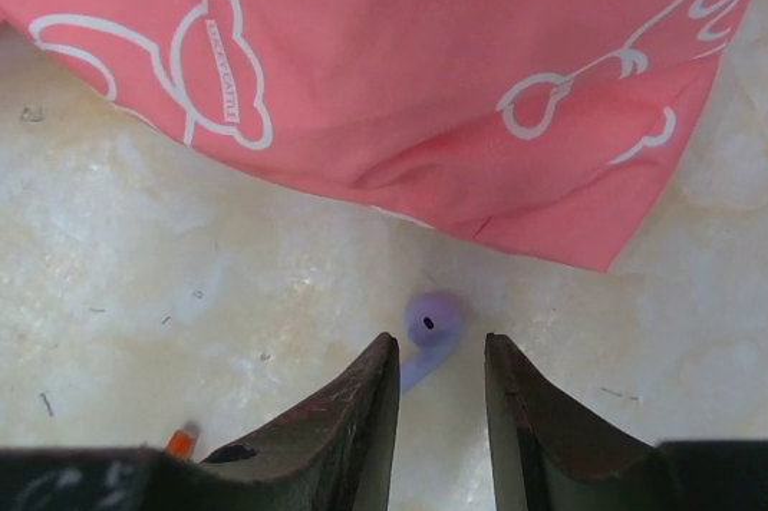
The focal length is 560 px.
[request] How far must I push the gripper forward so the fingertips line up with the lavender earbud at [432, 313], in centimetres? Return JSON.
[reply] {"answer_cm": 1.2}
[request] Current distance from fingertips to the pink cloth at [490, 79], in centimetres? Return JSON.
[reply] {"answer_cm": 7.6}
